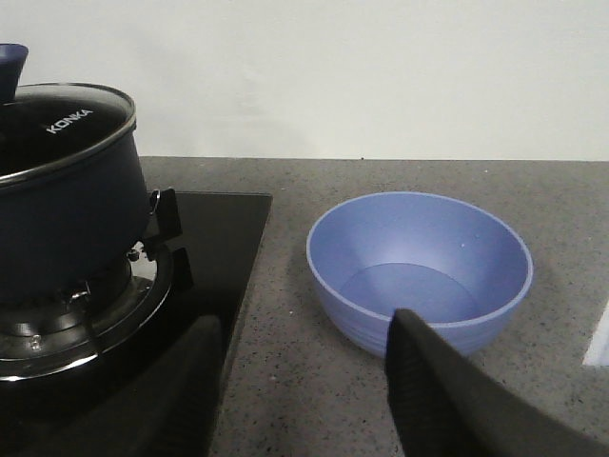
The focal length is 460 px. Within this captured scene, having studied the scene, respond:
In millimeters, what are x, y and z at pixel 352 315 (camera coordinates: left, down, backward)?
(-27, 58, -281)

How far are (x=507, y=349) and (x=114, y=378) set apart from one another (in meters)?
0.276

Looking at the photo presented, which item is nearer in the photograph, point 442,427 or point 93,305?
point 442,427

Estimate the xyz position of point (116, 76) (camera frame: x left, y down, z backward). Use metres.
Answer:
(0.228, -0.169, -0.560)

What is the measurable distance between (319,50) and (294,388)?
38.4cm

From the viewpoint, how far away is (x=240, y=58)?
546 millimetres

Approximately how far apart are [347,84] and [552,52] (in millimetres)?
236

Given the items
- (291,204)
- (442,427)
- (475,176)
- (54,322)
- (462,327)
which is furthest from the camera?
(475,176)

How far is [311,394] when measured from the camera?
31.1 centimetres

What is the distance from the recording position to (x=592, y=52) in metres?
0.540

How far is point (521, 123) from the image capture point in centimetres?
58.9

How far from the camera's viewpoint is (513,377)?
317 millimetres

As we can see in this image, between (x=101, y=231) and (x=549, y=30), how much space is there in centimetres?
51.4

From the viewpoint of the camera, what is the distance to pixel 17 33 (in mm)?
537

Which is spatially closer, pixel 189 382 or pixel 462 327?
pixel 189 382

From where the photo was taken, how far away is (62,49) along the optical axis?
1.785ft

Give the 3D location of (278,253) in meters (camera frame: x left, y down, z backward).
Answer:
(0.028, 0.033, -0.444)

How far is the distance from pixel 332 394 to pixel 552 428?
0.853 ft

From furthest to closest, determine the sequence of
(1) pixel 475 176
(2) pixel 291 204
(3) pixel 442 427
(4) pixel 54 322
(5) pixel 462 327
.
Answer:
(1) pixel 475 176 → (2) pixel 291 204 → (4) pixel 54 322 → (5) pixel 462 327 → (3) pixel 442 427

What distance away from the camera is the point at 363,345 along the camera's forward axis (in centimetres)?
29.8

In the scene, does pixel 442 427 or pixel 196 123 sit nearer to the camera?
pixel 442 427

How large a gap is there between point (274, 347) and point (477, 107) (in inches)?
15.91

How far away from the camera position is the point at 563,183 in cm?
53.8
